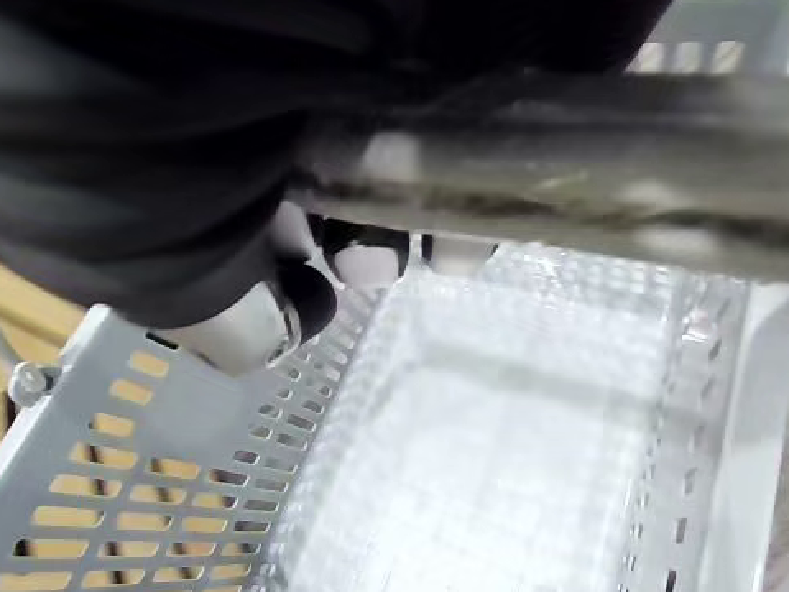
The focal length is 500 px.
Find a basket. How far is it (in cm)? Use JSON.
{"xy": [530, 446], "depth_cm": 32.5}
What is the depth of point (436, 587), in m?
0.304
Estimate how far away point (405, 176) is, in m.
0.065
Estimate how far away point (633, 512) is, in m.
0.279
